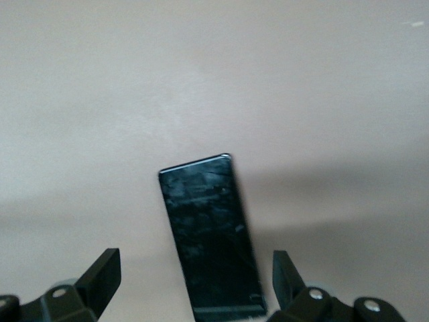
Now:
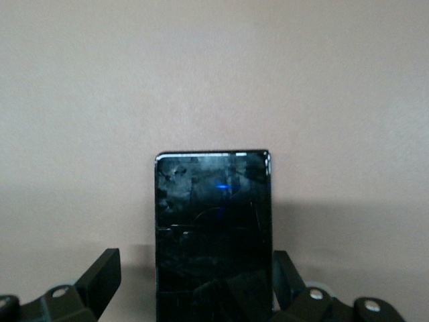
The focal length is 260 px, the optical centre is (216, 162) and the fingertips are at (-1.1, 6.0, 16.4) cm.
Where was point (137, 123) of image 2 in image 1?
[140, 153]
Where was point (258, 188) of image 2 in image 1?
[226, 179]
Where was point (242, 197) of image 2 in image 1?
[218, 187]
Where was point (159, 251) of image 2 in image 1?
[174, 234]
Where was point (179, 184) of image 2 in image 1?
[175, 187]
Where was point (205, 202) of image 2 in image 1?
[195, 196]
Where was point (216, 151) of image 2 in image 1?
[194, 162]
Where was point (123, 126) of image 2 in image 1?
[132, 157]
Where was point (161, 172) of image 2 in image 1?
[163, 183]
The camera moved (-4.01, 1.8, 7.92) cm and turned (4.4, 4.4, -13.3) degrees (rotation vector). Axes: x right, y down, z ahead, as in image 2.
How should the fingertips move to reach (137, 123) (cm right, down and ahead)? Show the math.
Match in image 1: (140, 153)
Lens distortion: small
With the camera's turn undone = (140, 153) rotated by (-4.4, -4.4, 13.3) degrees = (120, 153)
Disparity in y = 153 − 123 = 30 px
Pixels from centre = 153 − 162 = -9 px
Depth = (focal length × move down − pixels from centre × move ahead) ÷ disparity = (260 × 1.8 − (-9) × 7.92) ÷ 30 = (468 − (-71.28)) ÷ 30 = 539.28 ÷ 30 = 18.0 cm
Right of the camera = (x − centre x) × depth ÷ focal length = (137 − 216) × 18.0 ÷ 260 = -5.5 cm
Down from the camera = (y − centre y) × depth ÷ focal length = (123 − 162) × 18.0 ÷ 260 = -2.7 cm
Offset = (right, down, depth) − fingertips = (-5.5, -2.7, 18.0) − (-1.1, 6.0, 16.4) = (-4.4, -8.7, 1.6) cm
Between the fingers? no
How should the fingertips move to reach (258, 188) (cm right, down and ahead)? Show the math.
Match in image 1: (226, 179)
Lens distortion: small
With the camera's turn undone = (226, 179) rotated by (-4.4, -4.4, 13.3) degrees = (200, 199)
Disparity in x = 200 − 258 = -58 px
Pixels from centre = 200 − 216 = -16 px
Depth = (focal length × move right − pixels from centre × move ahead) ÷ disparity = (260 × (-4.01) − (-16) × 7.92) ÷ (-58) = (-1042.6 − (-126.72)) ÷ (-58) = -915.88 ÷ (-58) = 15.8 cm
Right of the camera = (x − centre x) × depth ÷ focal length = (258 − 216) × 15.8 ÷ 260 = 2.6 cm
Down from the camera = (y − centre y) × depth ÷ focal length = (188 − 162) × 15.8 ÷ 260 = 1.6 cm
Offset = (right, down, depth) − fingertips = (2.6, 1.6, 15.8) − (-1.1, 6.0, 16.4) = (3.7, -4.4, -0.6) cm
Between the fingers? no
